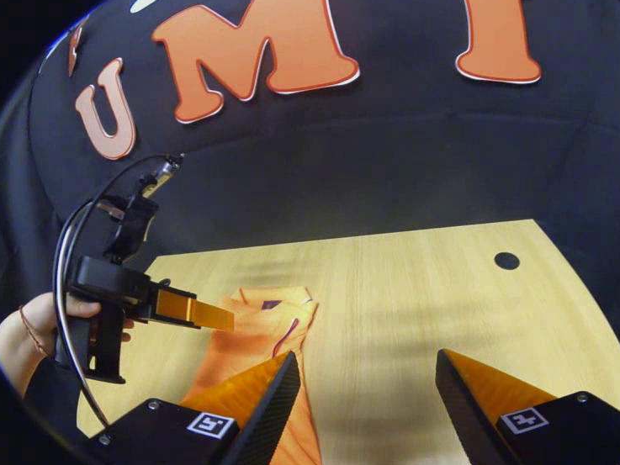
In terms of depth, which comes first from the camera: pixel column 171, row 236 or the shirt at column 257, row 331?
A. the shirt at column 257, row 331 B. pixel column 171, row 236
A. the shirt at column 257, row 331
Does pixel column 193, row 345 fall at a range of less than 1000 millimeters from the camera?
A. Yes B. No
A. Yes
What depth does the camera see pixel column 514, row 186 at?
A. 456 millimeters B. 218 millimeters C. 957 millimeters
A. 456 millimeters
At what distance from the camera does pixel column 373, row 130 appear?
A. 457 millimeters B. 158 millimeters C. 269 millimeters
A. 457 millimeters
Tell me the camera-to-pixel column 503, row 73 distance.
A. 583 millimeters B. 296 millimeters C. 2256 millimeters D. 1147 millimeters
B. 296 millimeters
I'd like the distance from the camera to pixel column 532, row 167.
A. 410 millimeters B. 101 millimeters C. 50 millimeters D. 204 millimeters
A. 410 millimeters
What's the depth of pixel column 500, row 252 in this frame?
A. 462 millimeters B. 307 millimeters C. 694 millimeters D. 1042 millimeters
A. 462 millimeters
